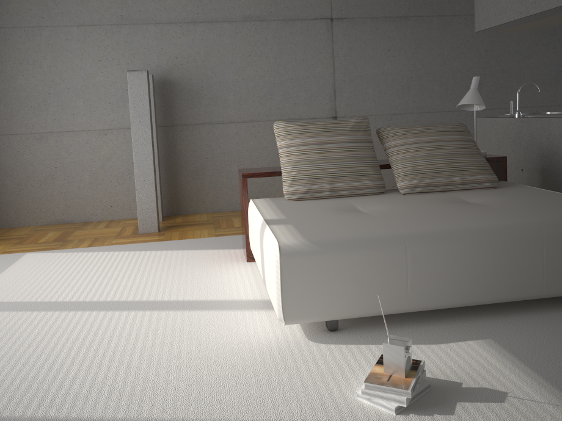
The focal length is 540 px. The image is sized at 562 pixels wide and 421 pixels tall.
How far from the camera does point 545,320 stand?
297 centimetres

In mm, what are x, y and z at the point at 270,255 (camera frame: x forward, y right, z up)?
(2926, -57, -241)

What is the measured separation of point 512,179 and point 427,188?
1.92 meters

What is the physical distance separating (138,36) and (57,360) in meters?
4.46

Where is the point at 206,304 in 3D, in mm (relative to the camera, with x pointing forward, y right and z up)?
(3474, -473, -587)

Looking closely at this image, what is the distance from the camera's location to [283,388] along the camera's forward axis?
2.39m

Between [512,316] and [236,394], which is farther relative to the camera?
[512,316]

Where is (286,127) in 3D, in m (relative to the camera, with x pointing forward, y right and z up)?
(4.23, 0.04, 0.66)

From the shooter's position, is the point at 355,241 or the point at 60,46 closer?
the point at 355,241

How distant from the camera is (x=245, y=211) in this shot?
431 centimetres

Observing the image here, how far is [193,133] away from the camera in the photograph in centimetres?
649

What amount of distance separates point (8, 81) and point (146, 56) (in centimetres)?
159

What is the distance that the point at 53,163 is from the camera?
6308 mm

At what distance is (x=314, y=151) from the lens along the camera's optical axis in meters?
4.09

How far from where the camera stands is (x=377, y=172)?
4.14 m

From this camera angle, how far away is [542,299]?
3272 mm

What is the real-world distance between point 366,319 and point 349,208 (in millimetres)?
834

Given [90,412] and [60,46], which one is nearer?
[90,412]

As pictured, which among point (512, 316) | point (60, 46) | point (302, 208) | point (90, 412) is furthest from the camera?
point (60, 46)

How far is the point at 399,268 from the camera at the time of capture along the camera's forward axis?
2.86 meters

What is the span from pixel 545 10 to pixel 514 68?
2389 millimetres

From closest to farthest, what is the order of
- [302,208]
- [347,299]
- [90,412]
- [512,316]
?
[90,412], [347,299], [512,316], [302,208]

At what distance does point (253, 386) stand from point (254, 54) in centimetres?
481
